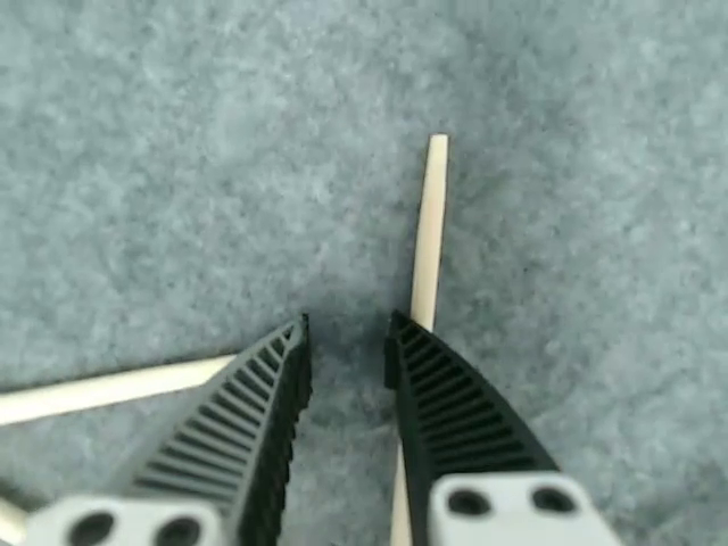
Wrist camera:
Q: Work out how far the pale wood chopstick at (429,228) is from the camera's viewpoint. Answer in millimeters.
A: 127 mm.
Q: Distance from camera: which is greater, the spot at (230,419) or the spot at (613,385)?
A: The spot at (613,385).
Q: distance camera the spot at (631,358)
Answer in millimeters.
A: 147 mm.
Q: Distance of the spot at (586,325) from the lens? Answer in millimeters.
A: 143 mm.
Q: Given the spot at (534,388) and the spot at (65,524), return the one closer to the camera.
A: The spot at (65,524).
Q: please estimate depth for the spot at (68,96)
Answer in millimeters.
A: 111 mm.
